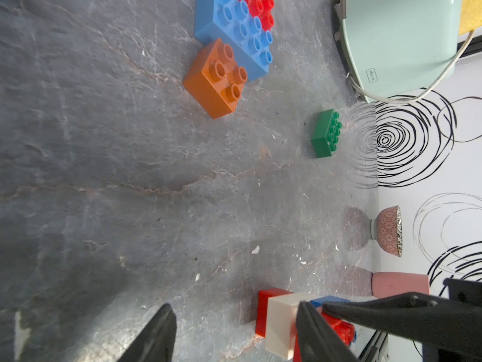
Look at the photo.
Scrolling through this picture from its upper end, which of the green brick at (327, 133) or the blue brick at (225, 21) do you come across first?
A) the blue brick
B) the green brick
A
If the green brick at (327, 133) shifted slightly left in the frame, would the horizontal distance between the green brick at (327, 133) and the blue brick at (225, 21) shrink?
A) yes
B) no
A
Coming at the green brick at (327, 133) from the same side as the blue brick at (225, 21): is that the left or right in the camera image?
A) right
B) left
B
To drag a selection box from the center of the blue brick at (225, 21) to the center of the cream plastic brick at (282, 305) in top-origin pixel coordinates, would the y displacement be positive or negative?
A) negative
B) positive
B
